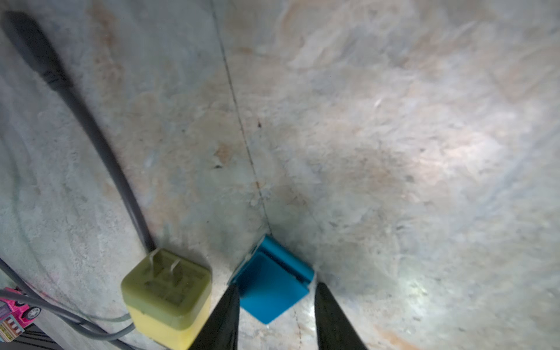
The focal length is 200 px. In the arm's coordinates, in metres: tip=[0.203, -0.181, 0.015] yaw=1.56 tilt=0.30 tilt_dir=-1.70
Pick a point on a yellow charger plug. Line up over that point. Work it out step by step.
Yellow charger plug: at (166, 294)
Going straight down, the gripper lands at: (276, 289)
Error right in the picture ≈ -0.055 m
Error up in the picture ≈ -0.007 m
Picture right, in the arm's axes = (cos(yaw), sin(yaw)) = (cos(1.56), sin(1.56)) = (0.011, 1.000)
Picture up, in the arm's axes = (-sin(yaw), cos(yaw)) = (-1.000, 0.011)
Move = error right · picture right + error up · picture up = -0.055 · (0.011, 1.000) + (-0.007) · (-1.000, 0.011) = (0.006, -0.055) m
Target = tip + move = (0.203, -0.181) + (0.006, -0.055) = (0.209, -0.236) m
Length of the move = √(0.006² + (-0.055)²) = 0.055 m
Lined up to begin with (within 0.02 m)? 0.055 ≥ 0.02, so no
